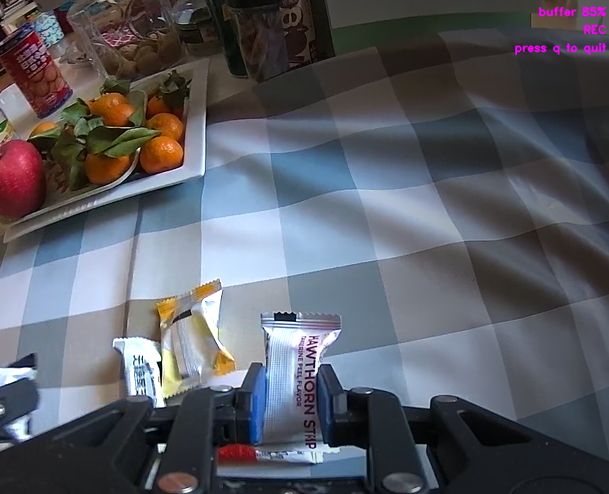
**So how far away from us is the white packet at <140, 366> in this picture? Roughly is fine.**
Looks like 0.22 meters.

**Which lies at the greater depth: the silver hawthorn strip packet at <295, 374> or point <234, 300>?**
Point <234, 300>, I'd say.

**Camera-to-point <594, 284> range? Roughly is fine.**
I'd estimate 0.22 meters.

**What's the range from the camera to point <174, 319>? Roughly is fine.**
0.24 meters, roughly.

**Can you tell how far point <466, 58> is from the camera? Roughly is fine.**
Looks like 0.30 meters.

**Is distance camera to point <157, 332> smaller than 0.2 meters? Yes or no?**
No.

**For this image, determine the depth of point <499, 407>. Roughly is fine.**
0.19 meters from the camera.

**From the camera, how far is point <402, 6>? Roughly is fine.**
It's roughly 0.30 meters from the lens.

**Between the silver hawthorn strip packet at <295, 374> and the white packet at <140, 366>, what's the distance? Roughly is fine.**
It's about 0.13 meters.

